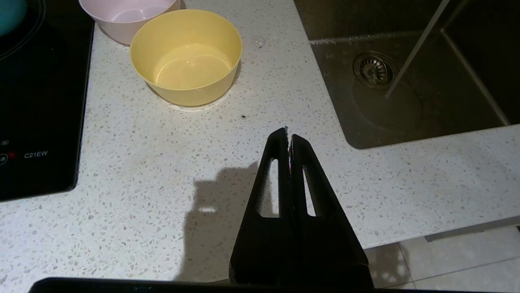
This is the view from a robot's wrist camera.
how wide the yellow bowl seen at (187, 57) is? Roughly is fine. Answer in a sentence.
The real width of the yellow bowl seen at (187, 57) is roughly 121 mm.

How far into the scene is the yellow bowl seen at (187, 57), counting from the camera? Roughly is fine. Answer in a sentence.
The range from the camera to the yellow bowl seen at (187, 57) is 338 mm.

